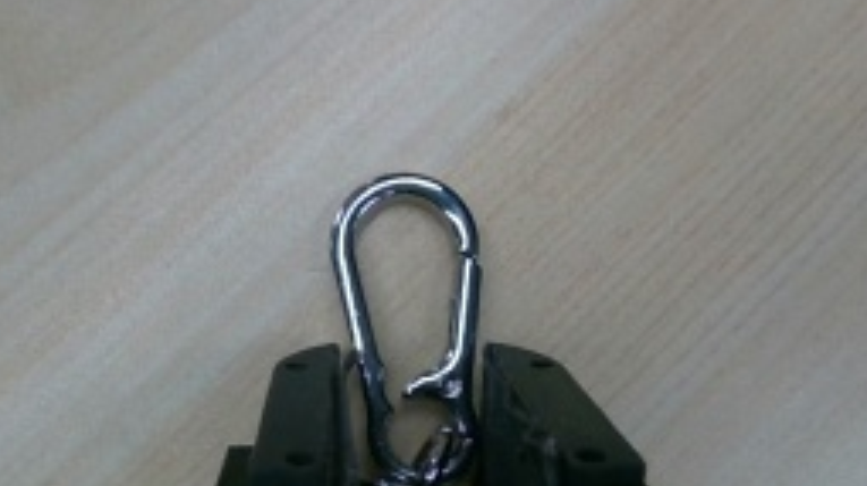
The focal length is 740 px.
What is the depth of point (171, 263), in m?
0.112
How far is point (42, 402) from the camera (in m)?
0.112
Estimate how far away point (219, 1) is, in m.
0.112
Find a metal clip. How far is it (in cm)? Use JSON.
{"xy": [447, 385], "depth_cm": 9.4}
